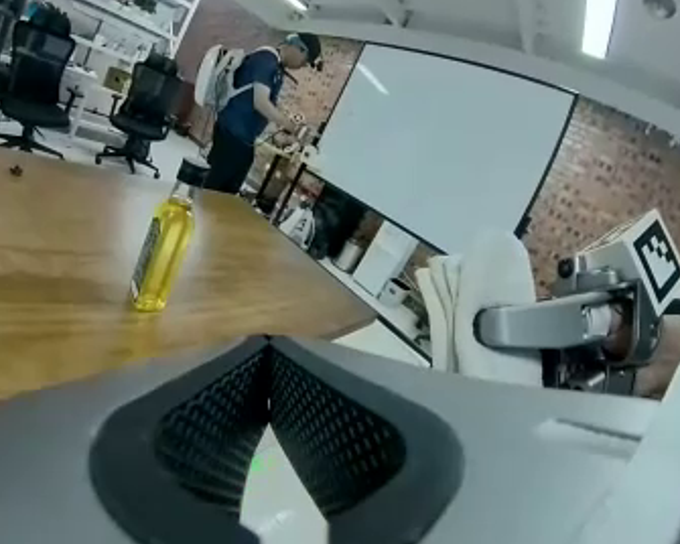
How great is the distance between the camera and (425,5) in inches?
102.00

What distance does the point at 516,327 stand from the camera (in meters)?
0.202

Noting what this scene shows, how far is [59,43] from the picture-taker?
121.8 cm

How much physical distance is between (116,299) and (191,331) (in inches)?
4.32

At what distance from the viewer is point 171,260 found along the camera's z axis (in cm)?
34.9

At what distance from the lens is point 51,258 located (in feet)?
1.003

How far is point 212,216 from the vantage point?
715mm

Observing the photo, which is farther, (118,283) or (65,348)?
(118,283)

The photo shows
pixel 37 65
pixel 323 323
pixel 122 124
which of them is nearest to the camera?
pixel 323 323

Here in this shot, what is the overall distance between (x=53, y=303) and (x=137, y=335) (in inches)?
4.27

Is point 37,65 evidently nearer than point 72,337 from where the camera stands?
No

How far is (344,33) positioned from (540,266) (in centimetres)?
367.8

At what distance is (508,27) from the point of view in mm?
2378

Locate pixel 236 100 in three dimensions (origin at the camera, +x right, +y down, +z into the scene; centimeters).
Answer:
(-56.9, -97.0, 148.4)

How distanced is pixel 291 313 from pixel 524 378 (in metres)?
0.410

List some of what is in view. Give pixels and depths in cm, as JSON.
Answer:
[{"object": "bottle", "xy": [161, 248], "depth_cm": 33.4}, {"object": "cloth", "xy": [482, 301], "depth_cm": 22.7}]

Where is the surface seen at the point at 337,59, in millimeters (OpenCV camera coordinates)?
(90, -2827, 3526)

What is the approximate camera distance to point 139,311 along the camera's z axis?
0.354 meters
